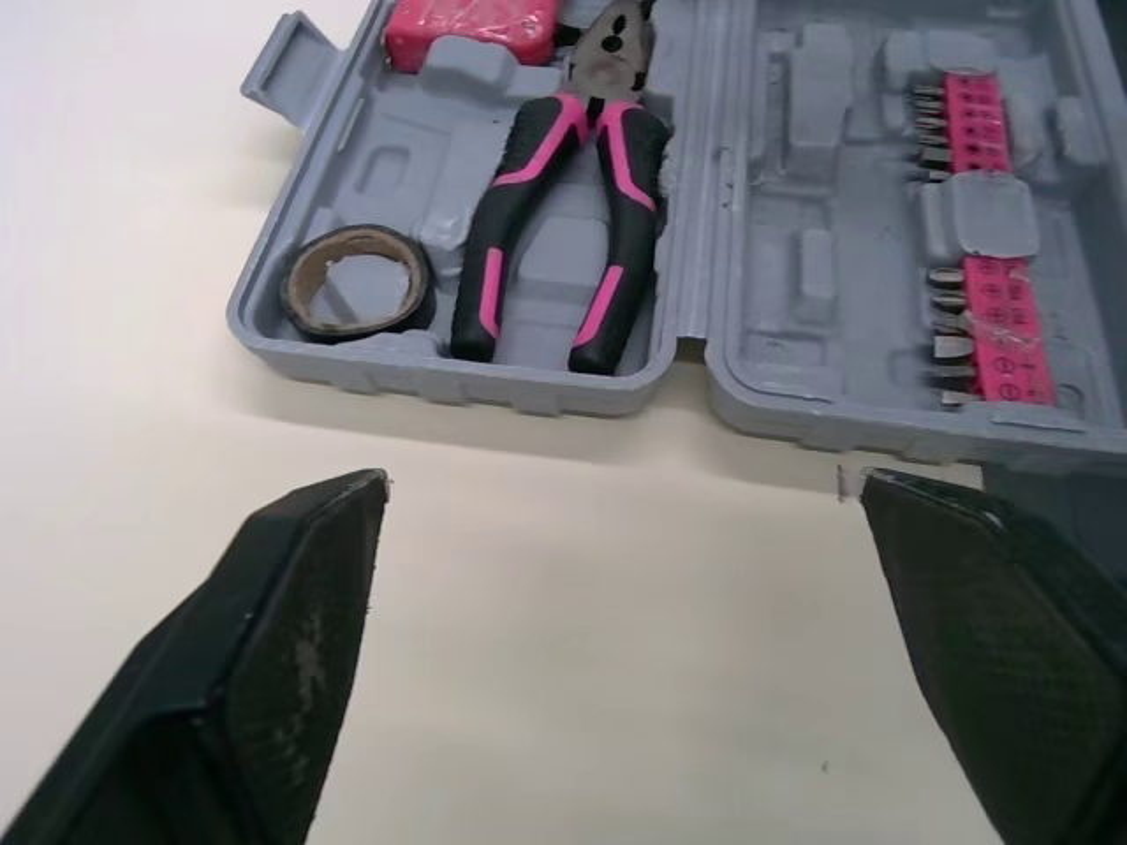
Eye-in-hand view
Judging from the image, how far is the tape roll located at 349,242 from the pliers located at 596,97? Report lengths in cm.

Around 9.5 centimetres.

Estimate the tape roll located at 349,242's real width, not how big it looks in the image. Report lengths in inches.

Around 1.7 inches.

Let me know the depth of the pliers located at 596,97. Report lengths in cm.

Around 22.7 centimetres.

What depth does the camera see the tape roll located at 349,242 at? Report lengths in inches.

Around 8.1 inches.

